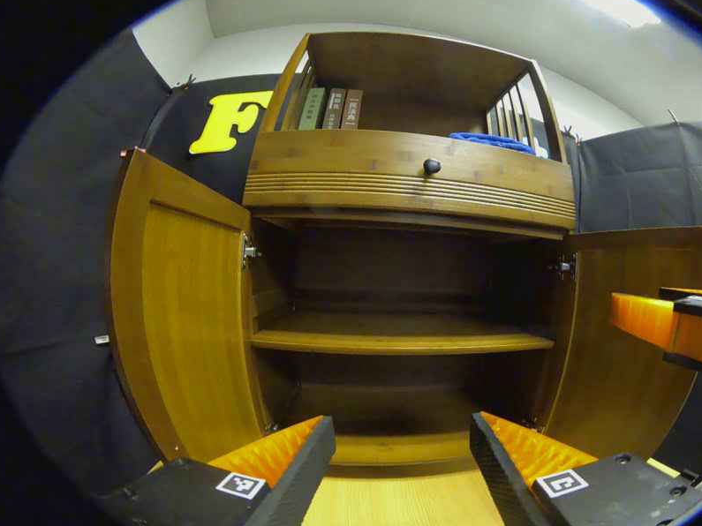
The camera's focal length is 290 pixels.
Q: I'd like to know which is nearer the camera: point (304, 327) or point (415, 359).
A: point (304, 327)
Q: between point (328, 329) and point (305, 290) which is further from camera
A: point (305, 290)
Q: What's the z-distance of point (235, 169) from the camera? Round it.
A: 84 cm
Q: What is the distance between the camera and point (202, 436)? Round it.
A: 21 cm
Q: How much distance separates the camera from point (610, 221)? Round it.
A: 80 cm
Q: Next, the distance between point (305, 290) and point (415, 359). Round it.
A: 39 cm
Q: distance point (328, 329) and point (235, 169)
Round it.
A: 68 cm
